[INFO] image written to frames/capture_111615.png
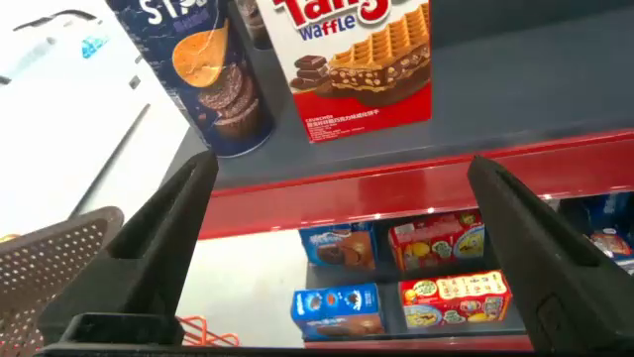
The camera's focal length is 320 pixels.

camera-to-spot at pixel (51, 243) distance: 0.448 m.
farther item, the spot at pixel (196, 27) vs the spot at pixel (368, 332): The spot at pixel (368, 332).
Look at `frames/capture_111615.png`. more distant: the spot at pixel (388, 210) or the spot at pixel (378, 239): The spot at pixel (378, 239).
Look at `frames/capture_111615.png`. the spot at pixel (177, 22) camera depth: 0.207 m.
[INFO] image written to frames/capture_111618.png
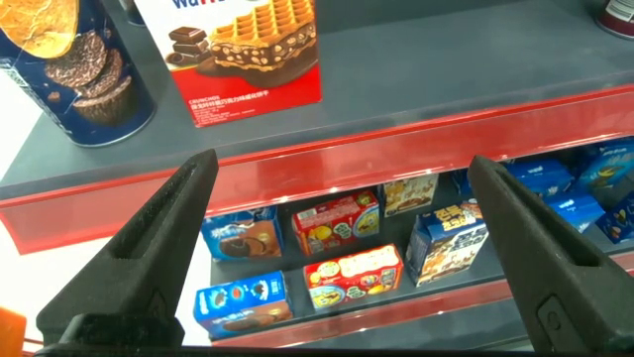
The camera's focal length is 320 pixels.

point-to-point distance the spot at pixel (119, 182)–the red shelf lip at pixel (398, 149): 0.193 m.
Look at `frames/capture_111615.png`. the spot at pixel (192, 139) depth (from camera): 0.323 m.
